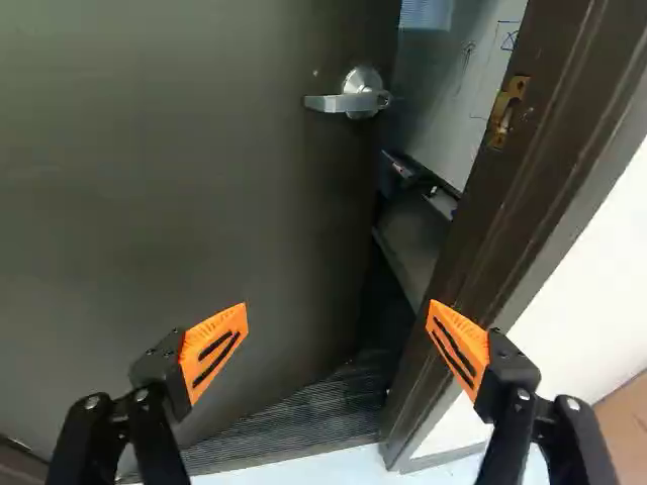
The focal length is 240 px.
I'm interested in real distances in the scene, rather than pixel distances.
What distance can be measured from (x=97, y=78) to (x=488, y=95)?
829mm

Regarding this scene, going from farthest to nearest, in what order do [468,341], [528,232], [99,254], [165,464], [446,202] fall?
[446,202], [99,254], [528,232], [468,341], [165,464]

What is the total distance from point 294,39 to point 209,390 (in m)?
0.847

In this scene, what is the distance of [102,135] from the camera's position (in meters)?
0.300

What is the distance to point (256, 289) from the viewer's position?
58.2 centimetres

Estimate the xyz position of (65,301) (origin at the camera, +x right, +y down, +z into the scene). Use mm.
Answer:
(-422, 76, 370)

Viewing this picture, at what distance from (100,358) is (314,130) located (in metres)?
0.597

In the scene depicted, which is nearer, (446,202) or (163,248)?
(163,248)

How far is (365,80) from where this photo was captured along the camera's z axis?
424 millimetres

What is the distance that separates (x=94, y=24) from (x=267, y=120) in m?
0.216

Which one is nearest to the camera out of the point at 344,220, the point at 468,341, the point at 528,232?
the point at 468,341

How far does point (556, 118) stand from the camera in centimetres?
20.6

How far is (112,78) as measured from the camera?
0.917ft

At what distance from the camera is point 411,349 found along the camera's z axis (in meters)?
0.535

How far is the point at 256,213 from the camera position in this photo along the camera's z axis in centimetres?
47.6

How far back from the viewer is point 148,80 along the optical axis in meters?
0.299

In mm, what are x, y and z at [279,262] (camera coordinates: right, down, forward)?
(-126, 21, 572)

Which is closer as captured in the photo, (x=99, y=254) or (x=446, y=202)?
(x=99, y=254)

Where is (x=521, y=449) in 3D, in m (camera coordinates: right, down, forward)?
(0.067, 0.070, 0.084)

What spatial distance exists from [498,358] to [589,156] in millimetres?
197

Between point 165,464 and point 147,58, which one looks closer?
point 165,464

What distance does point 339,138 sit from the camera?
474 mm

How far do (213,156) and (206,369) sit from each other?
0.354 m
